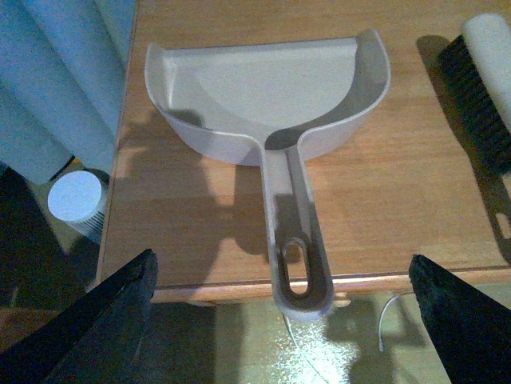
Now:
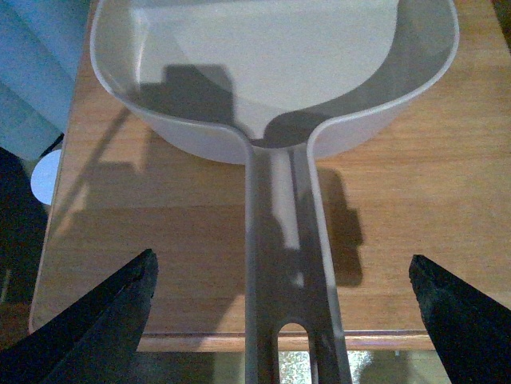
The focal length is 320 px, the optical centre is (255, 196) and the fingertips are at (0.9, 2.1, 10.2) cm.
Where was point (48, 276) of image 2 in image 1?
[110, 248]
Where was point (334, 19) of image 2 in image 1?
[312, 64]
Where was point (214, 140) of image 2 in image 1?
[235, 145]
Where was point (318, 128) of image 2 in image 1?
[303, 133]
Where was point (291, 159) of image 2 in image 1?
[287, 157]
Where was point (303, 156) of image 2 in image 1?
[294, 152]
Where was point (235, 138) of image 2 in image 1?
[251, 142]
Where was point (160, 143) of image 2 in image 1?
[190, 153]
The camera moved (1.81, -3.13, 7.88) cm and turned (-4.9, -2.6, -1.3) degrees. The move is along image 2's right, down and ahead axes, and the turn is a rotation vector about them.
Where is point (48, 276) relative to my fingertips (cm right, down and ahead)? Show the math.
In image 1: (110, 248)
Lens distortion: small
Corrected for the turn = (110, 248) rotated by (4.9, 2.6, 1.3) degrees = (128, 216)
Disparity in x = 128 - 48 = 80 px
Pixels from centre = 128 - 255 = -127 px
Depth = (focal length × move right - pixels from centre × move ahead) / disparity = (320 × 1.81 - (-127) × 7.88) / 80 = (579.2 - (-1000.76)) / 80 = 1579.96 / 80 = 19.7 cm
Right of the camera ≈ -12.9 cm
Down from the camera ≈ 5.0 cm
Offset = (right, down, depth) - fingertips = (-12.9, 5.0, 19.7) - (0.9, 2.1, 10.2) = (-13.8, 2.9, 9.5) cm
Is that point where the fingertips would close? no
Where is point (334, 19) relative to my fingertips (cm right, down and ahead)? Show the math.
In image 1: (312, 64)
Lens distortion: small
Corrected for the turn = (312, 64) rotated by (4.9, 2.6, 1.3) degrees = (333, 31)
Disparity in y = 31 - 19 = 12 px
Pixels from centre = 31 - 196 = -165 px
Depth = (focal length × move down - pixels from centre × move ahead) / disparity = (320 × (-3.13) - (-165) × 7.88) / 12 = (-1001.6 - (-1300.2)) / 12 = 298.6 / 12 = 24.9 cm
Right of the camera = (x - centre x) × depth / focal length = (334 - 255) × 24.9 / 320 = 6.1 cm
Down from the camera = (y - centre y) × depth / focal length = (19 - 196) × 24.9 / 320 = -13.8 cm
Offset = (right, down, depth) - fingertips = (6.1, -13.8, 24.9) - (0.9, 2.1, 10.2) = (5.2, -15.9, 14.7) cm
Is that point where the fingertips would close? no
